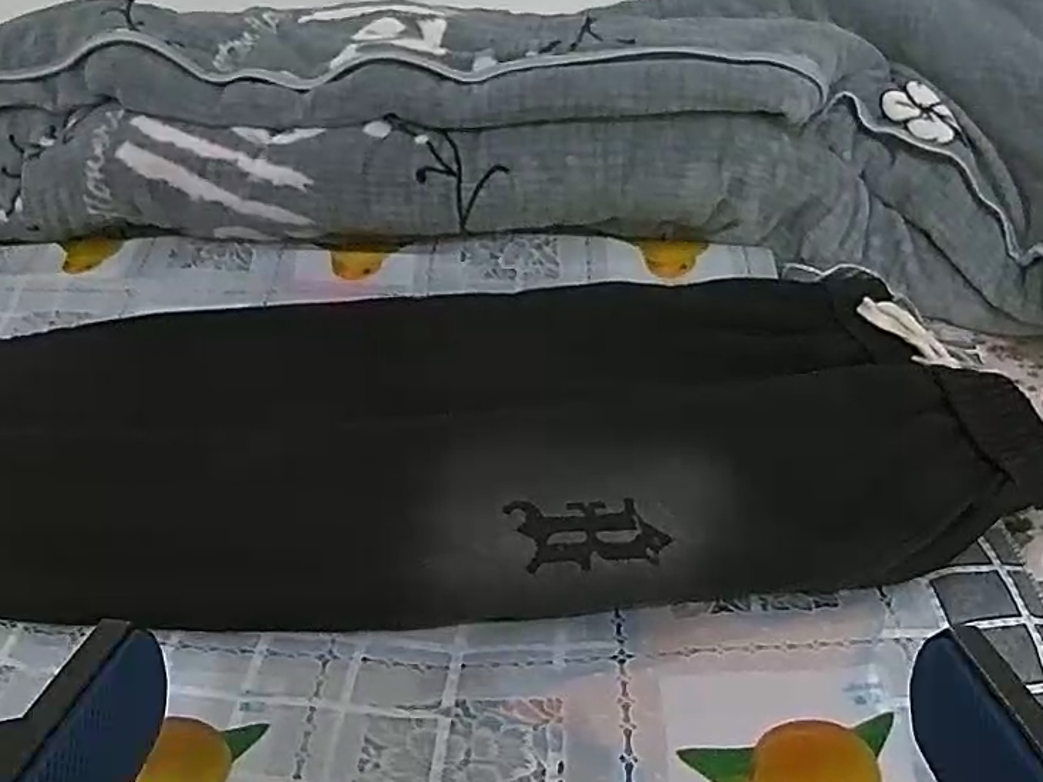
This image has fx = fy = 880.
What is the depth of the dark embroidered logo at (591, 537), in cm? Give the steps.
Actual span: about 6.5 cm
Endpoints: (524, 538), (671, 536)
Apparent span = sqrt((671 - 524)^2 + (538 - 536)^2) = 147 px
Distance = focal length * actual span / apparent span = 880 * 6.5 / 147 = 38.9 cm
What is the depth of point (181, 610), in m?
0.36
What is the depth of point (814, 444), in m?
0.43
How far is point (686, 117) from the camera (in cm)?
62.5
